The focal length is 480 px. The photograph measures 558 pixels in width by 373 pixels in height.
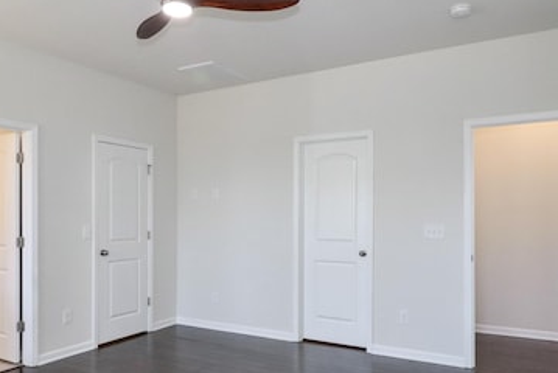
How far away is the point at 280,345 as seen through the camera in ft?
15.5

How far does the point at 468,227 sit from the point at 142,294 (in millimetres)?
3285

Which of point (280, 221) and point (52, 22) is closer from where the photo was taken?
point (52, 22)

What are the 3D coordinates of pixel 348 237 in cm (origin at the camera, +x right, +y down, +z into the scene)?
(67, 50, 476)

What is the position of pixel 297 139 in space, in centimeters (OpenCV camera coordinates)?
(17, -48, 499)

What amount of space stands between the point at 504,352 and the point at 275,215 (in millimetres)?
2511

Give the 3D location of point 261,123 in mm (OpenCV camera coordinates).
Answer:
(-200, -665, 5200)

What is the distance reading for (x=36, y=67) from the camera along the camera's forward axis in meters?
4.02

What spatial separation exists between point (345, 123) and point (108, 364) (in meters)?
3.11

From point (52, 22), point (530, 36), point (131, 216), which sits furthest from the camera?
point (131, 216)

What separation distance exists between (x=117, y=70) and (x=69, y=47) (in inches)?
26.7

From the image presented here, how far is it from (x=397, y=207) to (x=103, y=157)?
2850 millimetres

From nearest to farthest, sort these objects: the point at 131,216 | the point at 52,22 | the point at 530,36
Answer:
the point at 52,22 < the point at 530,36 < the point at 131,216

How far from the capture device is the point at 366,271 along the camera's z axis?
4.62m

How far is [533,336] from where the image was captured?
5.19 meters

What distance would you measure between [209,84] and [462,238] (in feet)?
9.62

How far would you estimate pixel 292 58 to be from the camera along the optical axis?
14.6 ft

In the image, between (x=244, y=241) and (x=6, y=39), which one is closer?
(x=6, y=39)

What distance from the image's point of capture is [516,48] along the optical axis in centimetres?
413

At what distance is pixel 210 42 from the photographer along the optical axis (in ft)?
13.0

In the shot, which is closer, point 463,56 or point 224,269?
point 463,56

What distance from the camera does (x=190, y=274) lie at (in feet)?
18.1

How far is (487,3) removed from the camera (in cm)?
345
